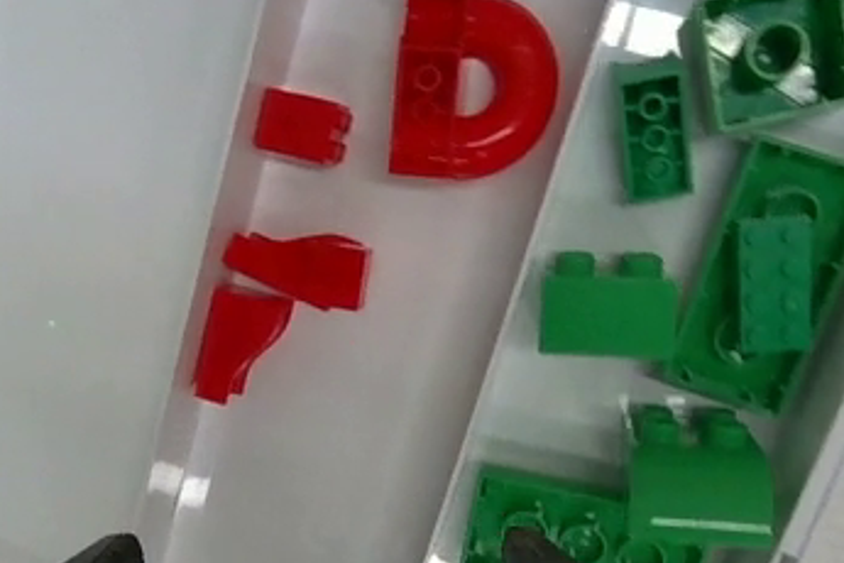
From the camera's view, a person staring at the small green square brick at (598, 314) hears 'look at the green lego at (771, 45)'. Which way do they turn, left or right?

right

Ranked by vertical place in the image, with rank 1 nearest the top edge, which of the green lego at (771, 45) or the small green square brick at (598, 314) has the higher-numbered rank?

the small green square brick

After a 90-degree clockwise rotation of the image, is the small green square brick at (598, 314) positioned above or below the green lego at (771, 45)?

above

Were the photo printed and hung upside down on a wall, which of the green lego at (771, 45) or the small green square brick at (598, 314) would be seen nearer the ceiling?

the small green square brick

